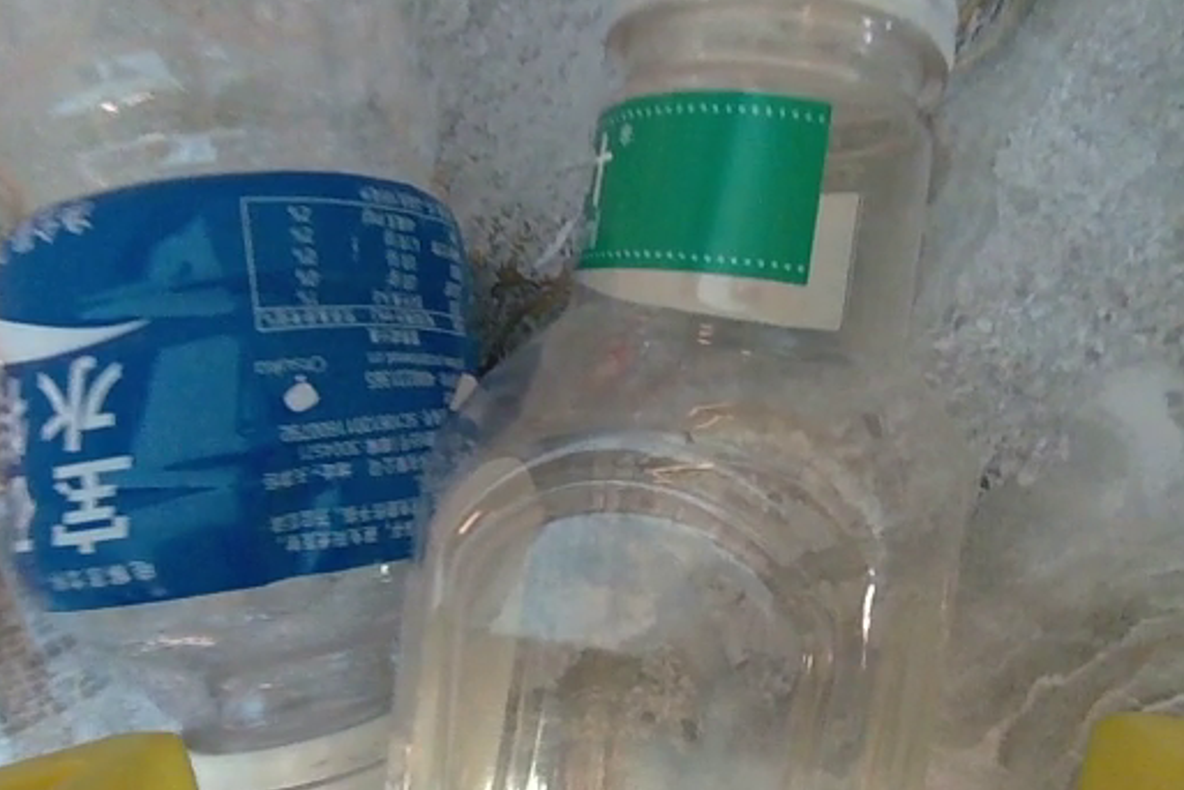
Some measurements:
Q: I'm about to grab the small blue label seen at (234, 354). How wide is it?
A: About 2.2in
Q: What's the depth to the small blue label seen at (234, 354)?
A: About 3.9in
